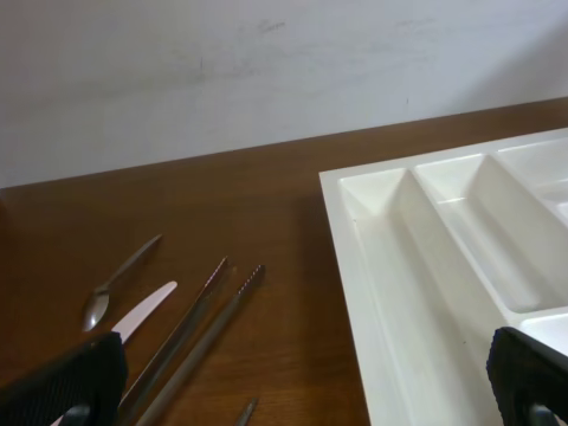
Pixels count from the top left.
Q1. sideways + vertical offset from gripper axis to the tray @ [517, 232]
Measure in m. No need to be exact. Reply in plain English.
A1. The in-plane displacement from the gripper axis to the tray @ [517, 232] amounts to 0.19 m to the right and 0.10 m down.

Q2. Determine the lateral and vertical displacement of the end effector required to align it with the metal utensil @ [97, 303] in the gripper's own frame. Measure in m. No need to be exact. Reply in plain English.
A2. Move the gripper 0.20 m to the left and 0.16 m down.

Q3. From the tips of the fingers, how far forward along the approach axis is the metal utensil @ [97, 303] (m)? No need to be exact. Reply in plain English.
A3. Roughly 0.21 m ahead of the tips.

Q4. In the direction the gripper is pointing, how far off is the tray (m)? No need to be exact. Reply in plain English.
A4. 0.24 m ahead.

